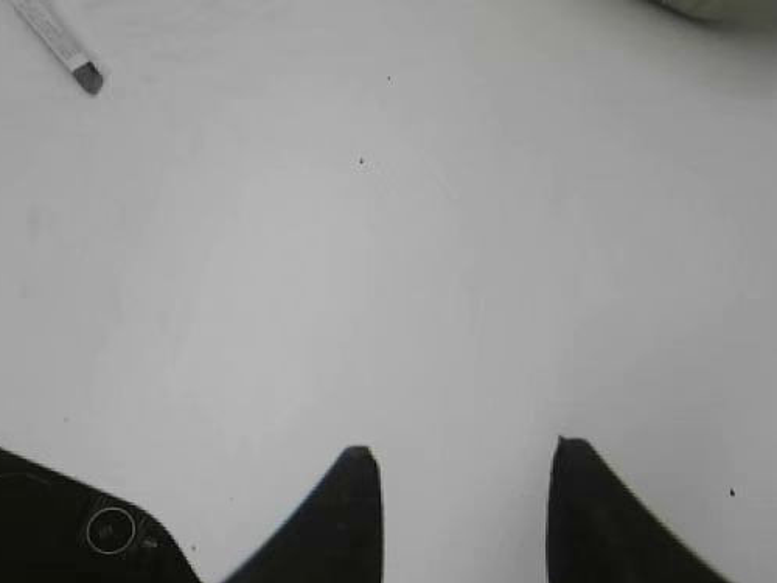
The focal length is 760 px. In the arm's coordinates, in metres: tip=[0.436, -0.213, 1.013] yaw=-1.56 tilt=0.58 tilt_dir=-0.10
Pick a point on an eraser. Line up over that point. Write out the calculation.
Eraser: pixel (62, 48)
Spot straight below the gripper: (425, 473)
Gap right in the picture ≈ -0.164 m
Gap up in the picture ≈ 0.191 m
Picture right, in the arm's axes = (cos(yaw), sin(yaw)) = (cos(-1.56), sin(-1.56)) = (0.011, -1.000)
Picture up, in the arm's axes = (-sin(yaw), cos(yaw)) = (1.000, 0.011)
Move = gap right * picture right + gap up * picture up = -0.164 * (0.011, -1.000) + 0.191 * (1.000, 0.011) = (0.189, 0.166) m
Goal = tip + move = (0.436, -0.213) + (0.189, 0.166) = (0.625, -0.047) m
Distance to move = sqrt(0.189^2 + 0.166^2) = 0.252 m
Lined up already (within 0.02 m)? 0.252 >= 0.02, so no
